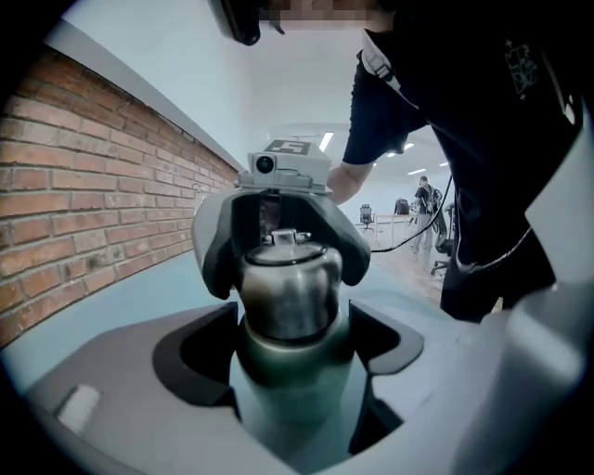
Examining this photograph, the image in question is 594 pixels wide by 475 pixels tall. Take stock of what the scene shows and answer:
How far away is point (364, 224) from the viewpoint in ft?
11.326

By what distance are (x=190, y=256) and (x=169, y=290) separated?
32.0cm

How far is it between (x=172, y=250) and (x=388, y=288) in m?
0.820

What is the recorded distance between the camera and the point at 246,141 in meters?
1.246

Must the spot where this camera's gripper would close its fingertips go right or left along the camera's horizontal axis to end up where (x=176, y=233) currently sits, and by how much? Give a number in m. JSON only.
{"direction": "left", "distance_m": 0.585}

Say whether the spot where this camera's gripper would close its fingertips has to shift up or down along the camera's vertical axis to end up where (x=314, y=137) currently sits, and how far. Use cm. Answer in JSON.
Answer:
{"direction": "up", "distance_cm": 261.8}

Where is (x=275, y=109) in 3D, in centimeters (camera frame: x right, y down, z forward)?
(-26.5, -167.9, 142.3)

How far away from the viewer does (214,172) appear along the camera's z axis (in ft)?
3.010

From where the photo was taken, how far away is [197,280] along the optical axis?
33.9 centimetres

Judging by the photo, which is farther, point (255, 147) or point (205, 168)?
point (255, 147)

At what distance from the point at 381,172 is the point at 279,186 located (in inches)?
167.89

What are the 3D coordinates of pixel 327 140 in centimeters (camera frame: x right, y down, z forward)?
(79.9, -248.6, 309.0)

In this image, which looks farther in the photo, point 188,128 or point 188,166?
point 188,166

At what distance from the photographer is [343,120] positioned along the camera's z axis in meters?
1.490

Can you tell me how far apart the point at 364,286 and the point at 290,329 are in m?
0.283

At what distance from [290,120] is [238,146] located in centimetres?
94.4

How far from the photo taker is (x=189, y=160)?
62.7cm

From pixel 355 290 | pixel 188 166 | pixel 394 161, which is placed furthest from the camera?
pixel 394 161

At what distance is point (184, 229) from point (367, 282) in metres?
0.825

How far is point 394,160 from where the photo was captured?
3027 millimetres

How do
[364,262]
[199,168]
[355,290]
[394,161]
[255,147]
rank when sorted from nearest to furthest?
[364,262], [355,290], [199,168], [255,147], [394,161]

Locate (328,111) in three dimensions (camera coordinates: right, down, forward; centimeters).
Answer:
(43.0, -168.1, 145.9)

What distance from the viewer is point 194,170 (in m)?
0.680

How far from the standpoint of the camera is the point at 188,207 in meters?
0.654

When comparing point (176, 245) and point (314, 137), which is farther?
point (314, 137)

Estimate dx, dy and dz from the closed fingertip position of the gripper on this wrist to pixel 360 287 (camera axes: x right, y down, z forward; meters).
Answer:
(0.138, 0.057, 0.179)

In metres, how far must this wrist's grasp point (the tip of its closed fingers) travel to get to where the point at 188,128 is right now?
0.897
